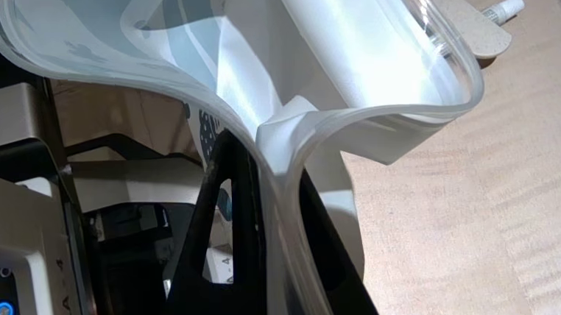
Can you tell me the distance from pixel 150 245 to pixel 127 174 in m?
0.131

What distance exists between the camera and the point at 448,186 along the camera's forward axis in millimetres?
262

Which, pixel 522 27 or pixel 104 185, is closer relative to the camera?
pixel 522 27

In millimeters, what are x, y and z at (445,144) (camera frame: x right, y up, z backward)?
(86, 7, -268)

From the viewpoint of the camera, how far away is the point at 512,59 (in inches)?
11.01

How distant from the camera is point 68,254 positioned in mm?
360

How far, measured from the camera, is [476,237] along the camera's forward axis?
0.255 meters

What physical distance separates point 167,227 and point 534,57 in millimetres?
638

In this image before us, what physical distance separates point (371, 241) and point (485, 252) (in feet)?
0.180

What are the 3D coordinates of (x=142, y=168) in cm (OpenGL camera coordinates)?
(-23.7, -1.7, -78.8)

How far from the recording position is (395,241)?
0.255m

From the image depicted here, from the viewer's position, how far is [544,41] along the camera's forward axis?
0.926 feet

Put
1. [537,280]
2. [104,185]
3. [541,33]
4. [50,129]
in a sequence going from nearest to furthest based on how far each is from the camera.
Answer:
[537,280]
[541,33]
[50,129]
[104,185]

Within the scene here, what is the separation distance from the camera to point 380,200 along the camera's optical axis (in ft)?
0.856

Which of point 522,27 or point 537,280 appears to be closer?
point 537,280

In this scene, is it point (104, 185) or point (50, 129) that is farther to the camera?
point (104, 185)

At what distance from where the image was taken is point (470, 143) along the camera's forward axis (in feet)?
0.879

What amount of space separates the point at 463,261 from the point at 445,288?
0.055ft

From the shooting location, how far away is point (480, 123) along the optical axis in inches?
10.67

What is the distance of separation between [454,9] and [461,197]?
0.332 ft

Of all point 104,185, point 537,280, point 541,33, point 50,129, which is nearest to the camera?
point 537,280

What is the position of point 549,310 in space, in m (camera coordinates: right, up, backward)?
(0.126, -0.073, -0.246)

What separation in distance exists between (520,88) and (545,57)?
0.076 feet
